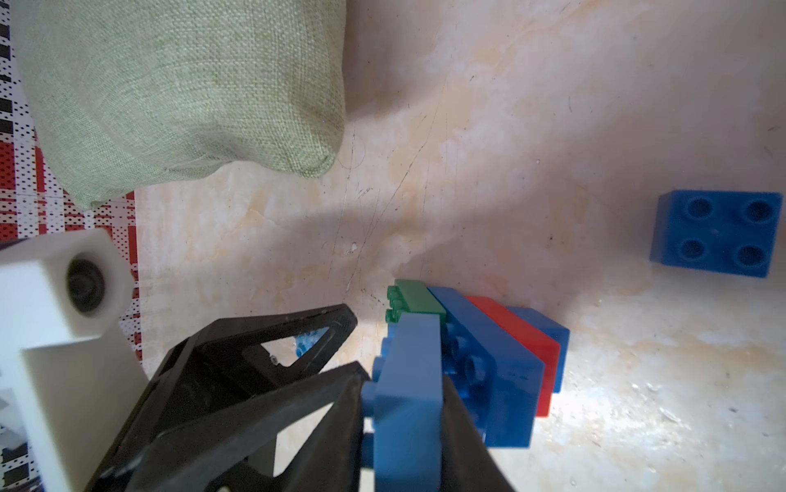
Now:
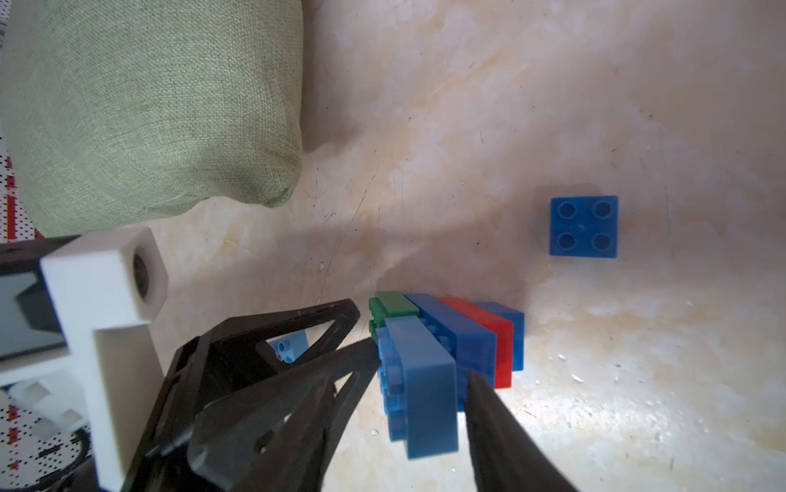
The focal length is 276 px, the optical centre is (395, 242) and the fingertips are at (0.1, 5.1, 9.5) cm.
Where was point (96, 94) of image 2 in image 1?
[104, 27]
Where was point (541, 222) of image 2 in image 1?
[645, 219]
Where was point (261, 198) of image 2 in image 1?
[296, 166]
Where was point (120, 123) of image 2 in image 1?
[132, 64]
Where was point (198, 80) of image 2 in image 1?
[223, 9]
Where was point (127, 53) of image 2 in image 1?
out of view
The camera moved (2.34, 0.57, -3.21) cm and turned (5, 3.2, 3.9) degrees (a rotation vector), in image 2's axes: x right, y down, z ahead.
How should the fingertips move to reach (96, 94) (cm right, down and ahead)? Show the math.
Same point in image 1: (104, 27)
Lens distortion: small
Without the rotation = (104, 27) rotated by (-5, -3.2, -3.9) degrees = (75, 72)
Shift in y = 72 - 94 = -22 px
Pixels from centre = 72 - 242 = -170 px
Depth = (focal length · move down - pixels from centre · move ahead) / shift = (276 · 0.57 - (-170) · (-3.21)) / (-22) = (157.32 - 545.7) / (-22) = -388.38 / (-22) = 17.7 cm
Right of the camera ≈ -19.3 cm
Down from the camera ≈ -8.8 cm
Offset = (right, down, depth) - fingertips = (-19.3, -8.8, 17.7) - (0.1, 5.1, 9.5) = (-19.4, -13.9, 8.2) cm
Would the fingertips close on that exact spot? no
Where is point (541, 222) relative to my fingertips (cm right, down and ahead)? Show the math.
Same point in image 1: (645, 219)
Lens distortion: small
Without the rotation = (645, 219) rotated by (-5, -3.2, -3.9) degrees = (616, 228)
Shift in x = 616 - 541 = 75 px
Pixels from centre = 616 - 395 = 221 px
Depth = (focal length · move right - pixels from centre · move ahead) / shift = (276 · 2.34 - 221 · (-3.21)) / 75 = (645.84 - (-709.41)) / 75 = 1355.25 / 75 = 18.1 cm
Right of the camera = (x - centre x) · depth / focal length = (541 - 395) · 18.1 / 276 = 9.6 cm
Down from the camera = (y - centre y) · depth / focal length = (222 - 242) · 18.1 / 276 = -1.3 cm
Offset = (right, down, depth) - fingertips = (9.6, -1.3, 18.1) - (0.1, 5.1, 9.5) = (9.5, -6.4, 8.6) cm
Would the fingertips close on that exact spot? no
